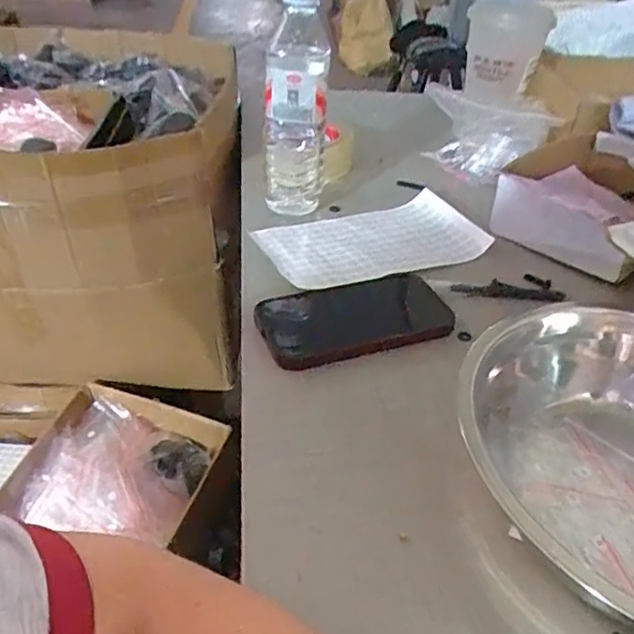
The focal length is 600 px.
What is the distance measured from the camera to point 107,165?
644 millimetres

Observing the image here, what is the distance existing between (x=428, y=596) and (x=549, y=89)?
79.3 centimetres

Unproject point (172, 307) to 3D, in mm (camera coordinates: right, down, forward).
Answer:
(-192, -13, 802)

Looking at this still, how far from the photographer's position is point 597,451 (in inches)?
16.47

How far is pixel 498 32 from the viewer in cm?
82.0

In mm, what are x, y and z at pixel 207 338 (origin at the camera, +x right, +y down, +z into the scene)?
(-157, 30, 870)

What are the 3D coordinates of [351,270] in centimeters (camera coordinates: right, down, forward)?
(3.2, -4.4, 56.9)

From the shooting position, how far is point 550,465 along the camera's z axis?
0.402 meters

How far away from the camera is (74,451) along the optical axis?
838 millimetres

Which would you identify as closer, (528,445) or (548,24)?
(528,445)

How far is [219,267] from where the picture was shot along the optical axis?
0.791 meters

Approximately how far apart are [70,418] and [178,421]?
0.152 meters

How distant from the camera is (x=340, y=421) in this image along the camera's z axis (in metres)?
0.428

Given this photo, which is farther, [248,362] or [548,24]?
[548,24]

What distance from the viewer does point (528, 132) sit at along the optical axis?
0.747 metres

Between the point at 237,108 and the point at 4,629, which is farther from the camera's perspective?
the point at 237,108

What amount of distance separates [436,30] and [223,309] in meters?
1.977

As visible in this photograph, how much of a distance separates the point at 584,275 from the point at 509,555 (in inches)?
13.64

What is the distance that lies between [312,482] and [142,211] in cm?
44.7

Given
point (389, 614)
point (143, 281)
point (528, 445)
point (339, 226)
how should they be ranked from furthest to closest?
point (143, 281) → point (339, 226) → point (528, 445) → point (389, 614)

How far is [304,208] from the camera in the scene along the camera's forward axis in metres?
0.691

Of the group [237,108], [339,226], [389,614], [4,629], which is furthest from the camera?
[237,108]

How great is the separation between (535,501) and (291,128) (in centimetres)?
42.3
